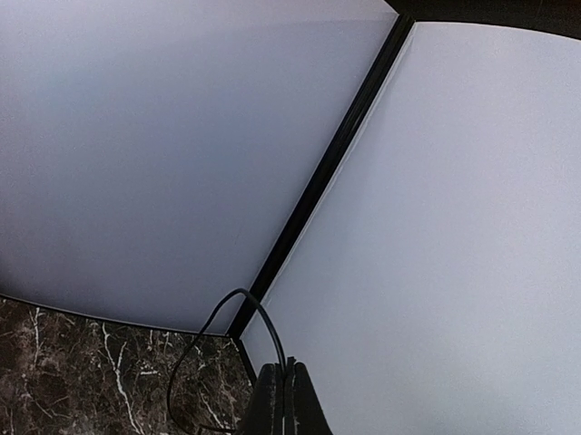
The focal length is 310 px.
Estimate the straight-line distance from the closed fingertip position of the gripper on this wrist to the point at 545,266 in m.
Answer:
0.397

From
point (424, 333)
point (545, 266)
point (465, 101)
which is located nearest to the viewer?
point (545, 266)

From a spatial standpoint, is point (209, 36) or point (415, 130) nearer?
point (209, 36)

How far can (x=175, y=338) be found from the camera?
0.694 meters

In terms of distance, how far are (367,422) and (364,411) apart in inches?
0.83

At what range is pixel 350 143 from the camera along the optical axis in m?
0.683

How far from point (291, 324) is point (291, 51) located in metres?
0.590

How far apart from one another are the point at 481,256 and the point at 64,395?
73.0 cm

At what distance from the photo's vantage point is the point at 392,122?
0.589 metres

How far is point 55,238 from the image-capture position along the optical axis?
53.1 cm

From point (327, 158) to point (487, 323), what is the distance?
48.3 cm

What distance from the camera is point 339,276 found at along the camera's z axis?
607 mm

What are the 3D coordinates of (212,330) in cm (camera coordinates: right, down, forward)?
(-19.5, 31.7, 82.8)

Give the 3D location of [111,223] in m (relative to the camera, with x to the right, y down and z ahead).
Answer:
(-0.350, 0.011, 0.573)

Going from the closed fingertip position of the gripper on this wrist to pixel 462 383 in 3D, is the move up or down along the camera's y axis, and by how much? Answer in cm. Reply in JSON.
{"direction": "down", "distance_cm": 18.2}

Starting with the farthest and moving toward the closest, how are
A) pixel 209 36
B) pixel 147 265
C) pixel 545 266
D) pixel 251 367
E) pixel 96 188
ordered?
pixel 251 367 → pixel 147 265 → pixel 96 188 → pixel 209 36 → pixel 545 266

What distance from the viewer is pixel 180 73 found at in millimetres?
497

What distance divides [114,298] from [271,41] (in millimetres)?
666

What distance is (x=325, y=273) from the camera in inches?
25.28

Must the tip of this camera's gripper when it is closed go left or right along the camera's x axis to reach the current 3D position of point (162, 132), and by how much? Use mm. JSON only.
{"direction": "left", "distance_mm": 224}

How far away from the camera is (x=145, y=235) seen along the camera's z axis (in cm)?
61.8

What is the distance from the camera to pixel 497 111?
0.398 meters

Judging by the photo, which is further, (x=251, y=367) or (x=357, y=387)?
(x=251, y=367)

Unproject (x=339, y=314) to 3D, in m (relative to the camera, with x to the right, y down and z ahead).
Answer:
(0.111, 0.188, 0.578)

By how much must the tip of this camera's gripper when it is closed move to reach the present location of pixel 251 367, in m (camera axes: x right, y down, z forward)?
(-0.077, 0.332, 0.642)

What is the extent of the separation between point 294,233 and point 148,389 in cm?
48.6

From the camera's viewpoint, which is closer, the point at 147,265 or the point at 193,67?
the point at 193,67
